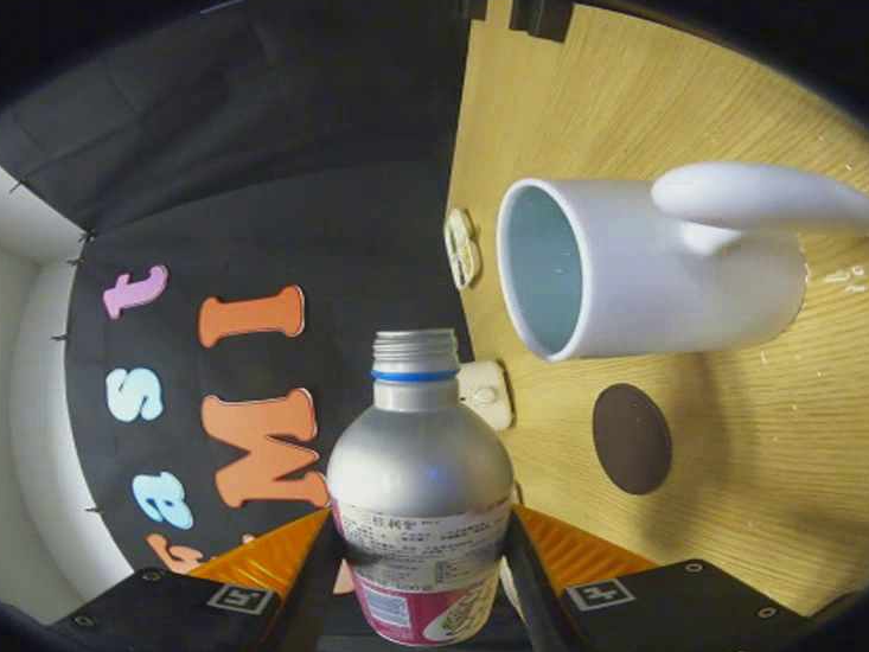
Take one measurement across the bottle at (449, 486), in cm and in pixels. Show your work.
True size: about 5.7 cm
Opposite edges: (330, 491), (514, 484)
Size in pixels = sqrt((514 - 330)^2 + (491 - 484)^2) = 184 px
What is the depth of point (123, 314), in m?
0.73
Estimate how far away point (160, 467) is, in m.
0.75
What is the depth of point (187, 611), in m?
0.06
